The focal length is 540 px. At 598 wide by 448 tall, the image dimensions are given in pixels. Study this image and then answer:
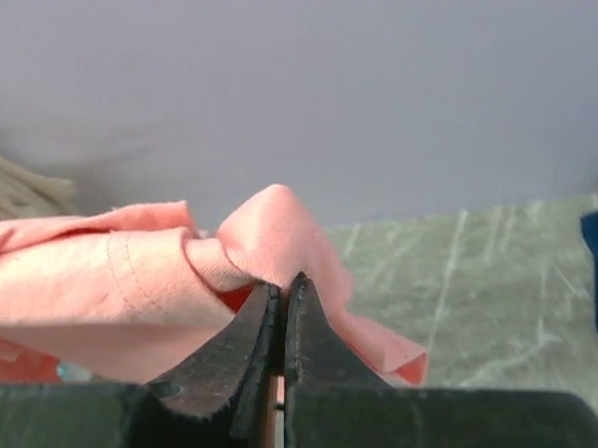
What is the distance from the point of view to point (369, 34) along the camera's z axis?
55.3 centimetres

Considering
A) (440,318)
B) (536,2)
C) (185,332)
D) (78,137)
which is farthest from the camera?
(78,137)

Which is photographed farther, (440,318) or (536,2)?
(440,318)

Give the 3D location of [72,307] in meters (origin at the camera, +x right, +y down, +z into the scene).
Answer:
(-0.069, 0.026, 0.165)

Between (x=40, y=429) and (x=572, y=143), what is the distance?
691 mm

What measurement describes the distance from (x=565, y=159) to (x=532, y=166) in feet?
0.12

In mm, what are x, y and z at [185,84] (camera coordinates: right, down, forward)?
(-133, -165, 636)

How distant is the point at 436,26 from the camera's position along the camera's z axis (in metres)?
0.54

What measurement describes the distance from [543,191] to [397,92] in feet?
0.81

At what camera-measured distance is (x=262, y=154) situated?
710mm

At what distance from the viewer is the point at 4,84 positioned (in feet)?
2.20

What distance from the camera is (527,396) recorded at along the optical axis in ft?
0.11

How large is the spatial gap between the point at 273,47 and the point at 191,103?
13.7 cm

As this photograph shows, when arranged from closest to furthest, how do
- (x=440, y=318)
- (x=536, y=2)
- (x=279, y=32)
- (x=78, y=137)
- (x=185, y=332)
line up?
(x=185, y=332), (x=536, y=2), (x=279, y=32), (x=440, y=318), (x=78, y=137)

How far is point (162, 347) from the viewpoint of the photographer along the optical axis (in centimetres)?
17.5

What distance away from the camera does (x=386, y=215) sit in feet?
2.54

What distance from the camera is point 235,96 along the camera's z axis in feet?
2.10

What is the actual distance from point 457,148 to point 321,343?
0.60 m

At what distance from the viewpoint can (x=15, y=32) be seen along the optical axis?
608 millimetres

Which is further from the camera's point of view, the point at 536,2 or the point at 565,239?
the point at 565,239

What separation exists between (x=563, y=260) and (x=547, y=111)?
0.18 metres

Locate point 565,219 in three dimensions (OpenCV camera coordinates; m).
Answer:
(0.335, -0.005, 0.670)

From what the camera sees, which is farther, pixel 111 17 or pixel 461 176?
pixel 461 176
